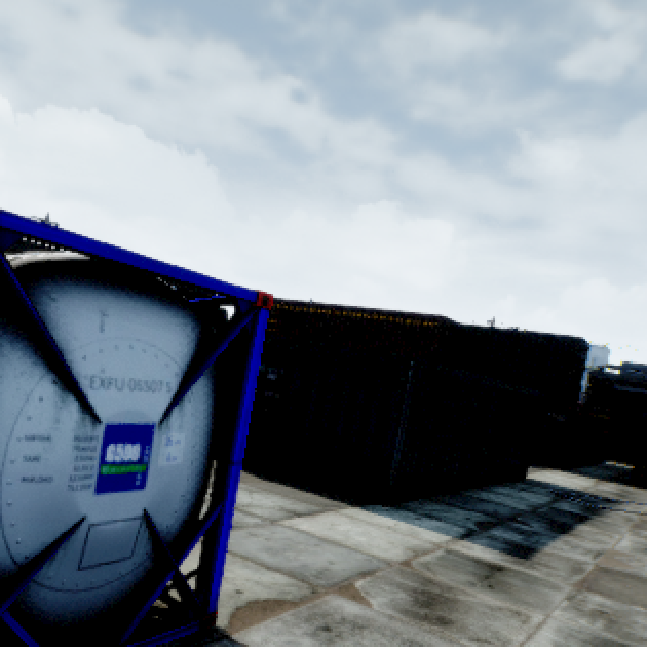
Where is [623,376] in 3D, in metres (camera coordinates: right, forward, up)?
(28.81, 68.28, -5.75)

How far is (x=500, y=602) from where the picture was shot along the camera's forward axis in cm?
809

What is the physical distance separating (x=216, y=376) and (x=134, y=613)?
2054 millimetres

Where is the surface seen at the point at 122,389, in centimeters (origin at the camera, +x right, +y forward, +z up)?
(-141, 441, -47)

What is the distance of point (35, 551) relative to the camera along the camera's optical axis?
3928mm

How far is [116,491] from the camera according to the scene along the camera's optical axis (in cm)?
442

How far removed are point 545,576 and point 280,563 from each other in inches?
174

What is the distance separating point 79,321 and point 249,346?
1821 millimetres

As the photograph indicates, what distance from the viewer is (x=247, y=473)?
13.7 m

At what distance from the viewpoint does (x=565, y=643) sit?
7.09m

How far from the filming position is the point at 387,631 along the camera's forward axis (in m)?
6.35

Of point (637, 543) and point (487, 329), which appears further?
point (487, 329)

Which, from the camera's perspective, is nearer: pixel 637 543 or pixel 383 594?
pixel 383 594

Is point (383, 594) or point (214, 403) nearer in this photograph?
point (214, 403)

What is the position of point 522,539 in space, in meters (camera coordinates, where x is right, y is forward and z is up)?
(3.63, 12.38, -4.08)

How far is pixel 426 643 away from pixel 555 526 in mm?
9171

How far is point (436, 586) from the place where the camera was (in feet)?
27.0

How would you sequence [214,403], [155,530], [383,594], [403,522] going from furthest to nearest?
1. [403,522]
2. [383,594]
3. [214,403]
4. [155,530]

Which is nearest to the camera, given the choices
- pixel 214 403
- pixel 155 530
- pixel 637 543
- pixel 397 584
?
pixel 155 530

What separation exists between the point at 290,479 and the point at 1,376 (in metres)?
10.8

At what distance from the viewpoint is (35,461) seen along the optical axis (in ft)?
12.7

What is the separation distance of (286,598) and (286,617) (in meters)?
0.51

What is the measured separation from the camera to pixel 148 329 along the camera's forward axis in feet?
15.5
